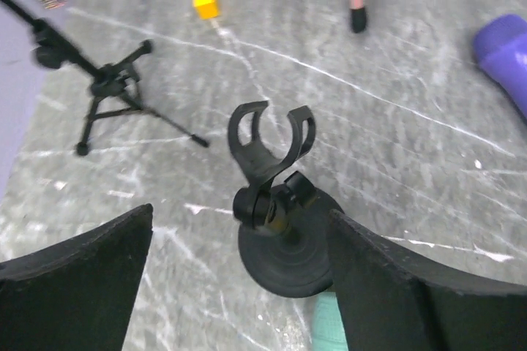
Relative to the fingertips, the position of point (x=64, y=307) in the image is lower.
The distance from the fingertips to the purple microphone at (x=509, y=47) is 31 cm.
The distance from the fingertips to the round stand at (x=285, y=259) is 18 cm.
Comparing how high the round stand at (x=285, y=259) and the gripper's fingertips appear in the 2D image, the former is lower.
